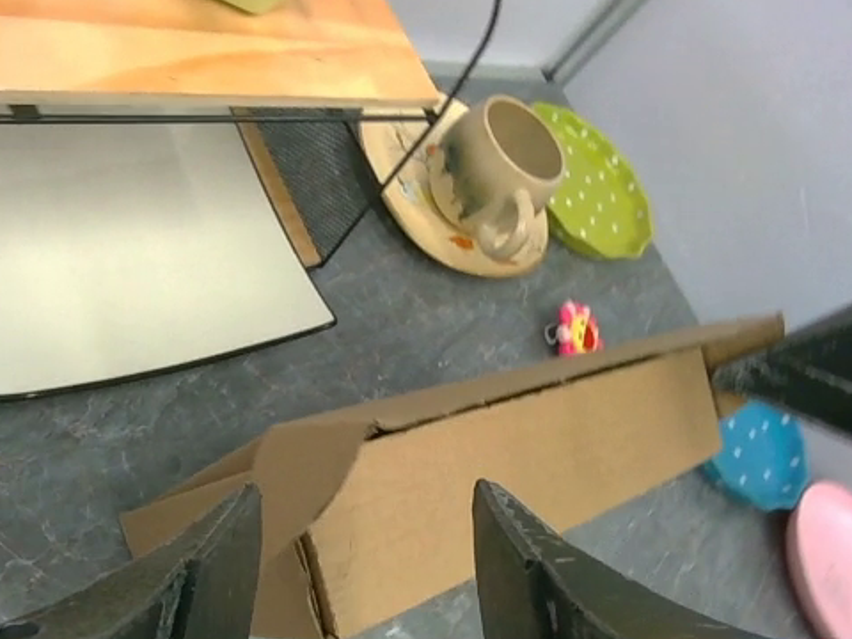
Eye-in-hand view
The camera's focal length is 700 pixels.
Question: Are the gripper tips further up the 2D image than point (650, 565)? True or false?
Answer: True.

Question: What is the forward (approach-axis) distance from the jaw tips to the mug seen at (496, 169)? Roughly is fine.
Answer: Approximately 40cm.

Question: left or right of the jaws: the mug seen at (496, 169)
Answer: Right, I think.

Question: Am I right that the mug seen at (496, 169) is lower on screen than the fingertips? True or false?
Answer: False.

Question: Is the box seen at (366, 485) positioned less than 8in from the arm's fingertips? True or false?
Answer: True

